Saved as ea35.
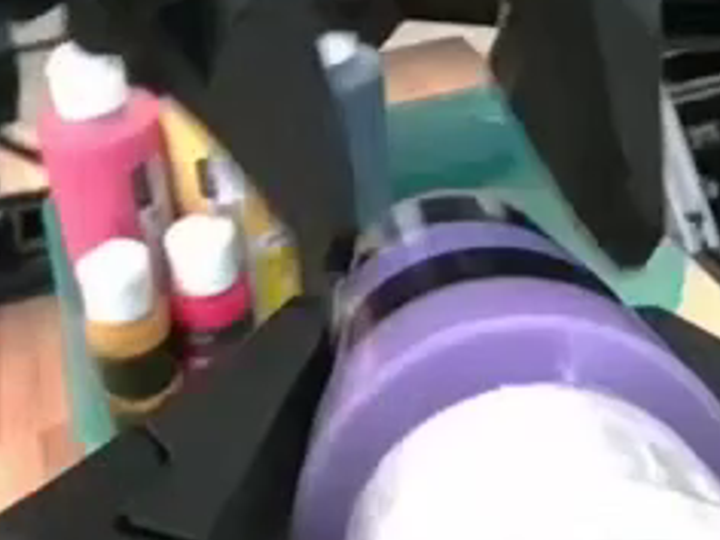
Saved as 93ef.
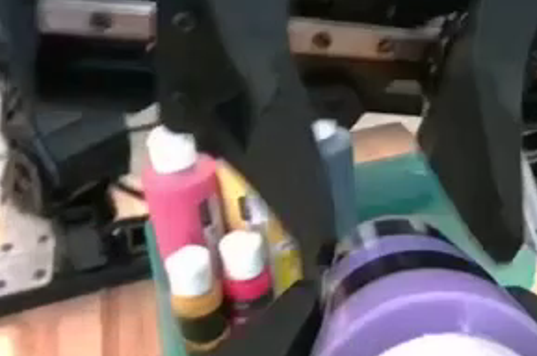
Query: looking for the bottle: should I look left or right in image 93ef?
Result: left
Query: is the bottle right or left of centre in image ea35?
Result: left
